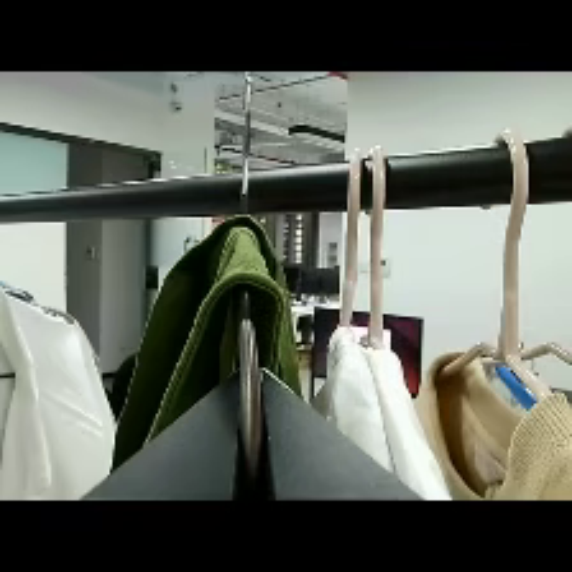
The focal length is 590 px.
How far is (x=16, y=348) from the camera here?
2.371 ft

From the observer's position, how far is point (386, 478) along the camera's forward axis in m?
0.148

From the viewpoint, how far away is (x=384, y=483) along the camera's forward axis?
0.477 feet
